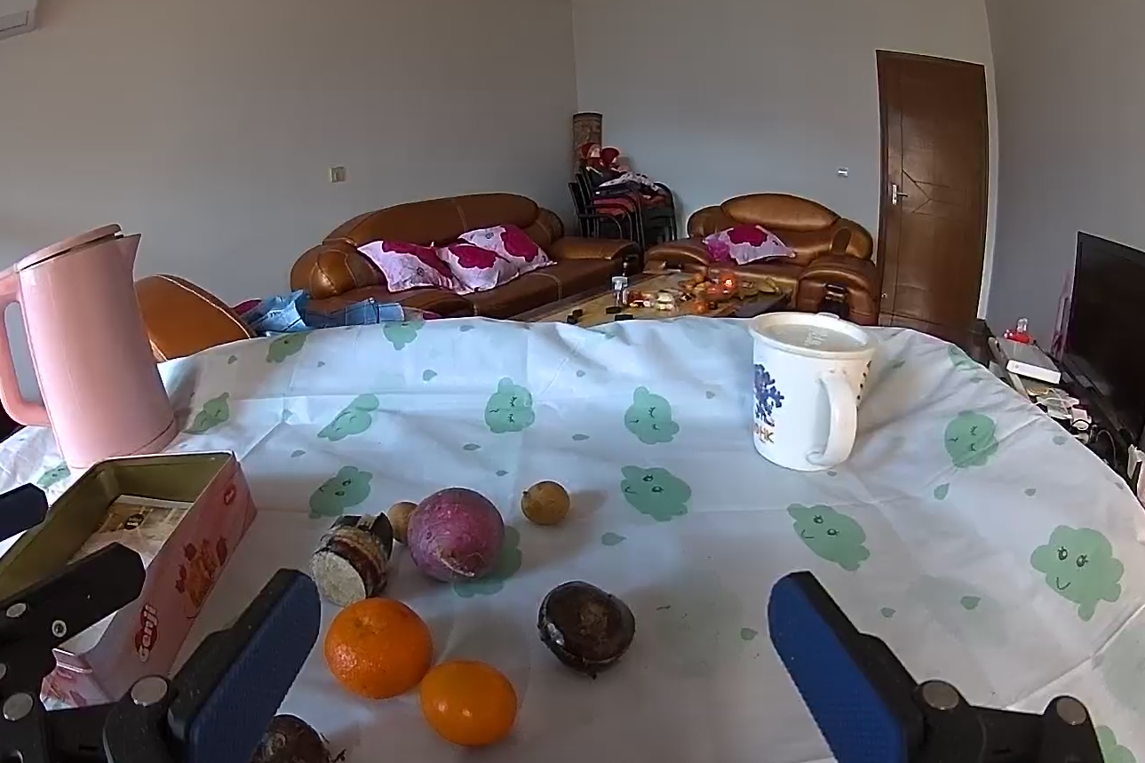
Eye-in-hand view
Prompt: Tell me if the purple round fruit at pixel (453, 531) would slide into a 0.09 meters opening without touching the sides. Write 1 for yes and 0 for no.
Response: 1

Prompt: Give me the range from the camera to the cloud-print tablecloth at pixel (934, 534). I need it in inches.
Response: 10.6 inches

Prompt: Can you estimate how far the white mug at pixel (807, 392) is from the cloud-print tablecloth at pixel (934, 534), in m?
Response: 0.129 meters

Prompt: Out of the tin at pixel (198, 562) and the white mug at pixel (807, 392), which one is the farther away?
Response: The white mug

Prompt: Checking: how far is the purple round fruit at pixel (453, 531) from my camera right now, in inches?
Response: 10.4 inches

